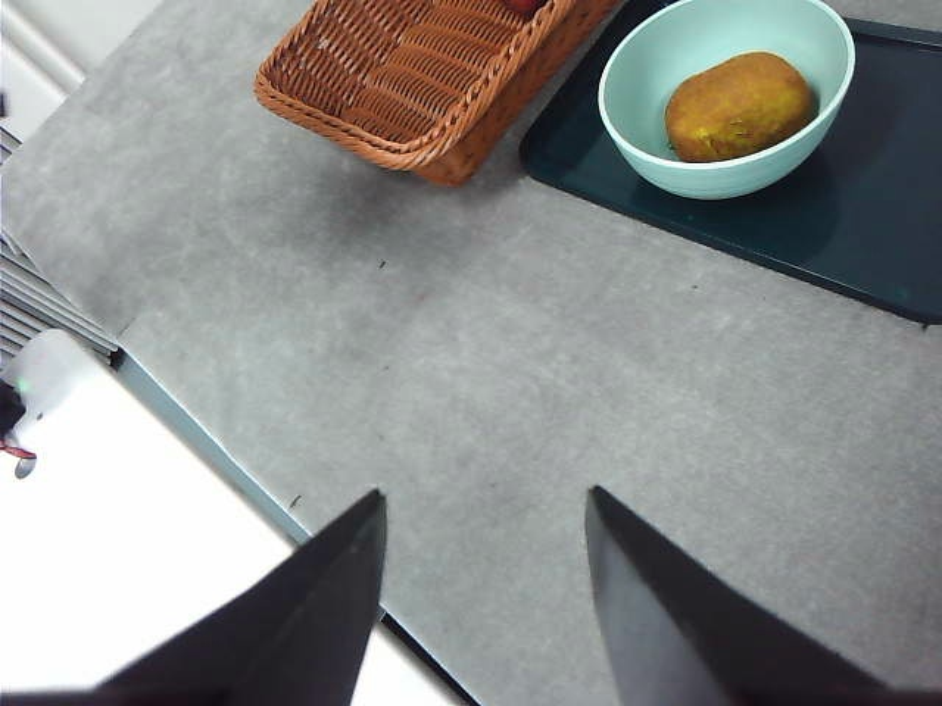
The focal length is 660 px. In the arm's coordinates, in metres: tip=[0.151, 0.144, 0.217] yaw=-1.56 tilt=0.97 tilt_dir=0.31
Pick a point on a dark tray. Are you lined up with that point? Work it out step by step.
Dark tray: pixel (848, 224)
Spot straight below the gripper: (661, 646)
Error right in the picture ≈ 0.116 m
Error up in the picture ≈ 0.186 m
Picture right, in the arm's axes = (cos(yaw), sin(yaw)) = (cos(-1.56), sin(-1.56)) = (0.011, -1.000)
Picture up, in the arm's axes = (-sin(yaw), cos(yaw)) = (1.000, 0.011)
Move = error right × picture right + error up × picture up = 0.116 × (0.011, -1.000) + 0.186 × (1.000, 0.011) = (0.187, -0.114) m
Target = tip + move = (0.151, 0.144) + (0.187, -0.114) = (0.338, 0.030) m
Length of the move = √(0.187² + (-0.114)²) = 0.219 m
Lined up (within 0.02 m)? 0.219 ≥ 0.02, so no
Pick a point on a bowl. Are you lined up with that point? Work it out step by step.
Bowl: pixel (688, 37)
Spot straight below the gripper: (661, 646)
Error right in the picture ≈ 0.061 m
Error up in the picture ≈ 0.301 m
Picture right, in the arm's axes = (cos(yaw), sin(yaw)) = (cos(-1.56), sin(-1.56)) = (0.011, -1.000)
Picture up, in the arm's axes = (-sin(yaw), cos(yaw)) = (1.000, 0.011)
Move = error right × picture right + error up × picture up = 0.061 × (0.011, -1.000) + 0.301 × (1.000, 0.011) = (0.302, -0.058) m
Target = tip + move = (0.151, 0.144) + (0.302, -0.058) = (0.453, 0.086) m
Length of the move = √(0.302² + (-0.058)²) = 0.308 m
Lined up (within 0.02 m)? 0.308 ≥ 0.02, so no
